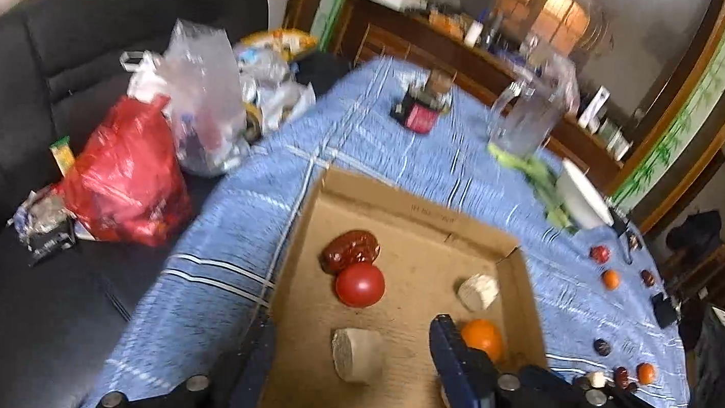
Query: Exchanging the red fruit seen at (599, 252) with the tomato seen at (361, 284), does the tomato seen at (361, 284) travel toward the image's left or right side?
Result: right
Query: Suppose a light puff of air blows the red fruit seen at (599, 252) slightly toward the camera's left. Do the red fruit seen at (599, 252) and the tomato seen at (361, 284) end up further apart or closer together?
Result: closer together
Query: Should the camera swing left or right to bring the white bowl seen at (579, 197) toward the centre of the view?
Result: right
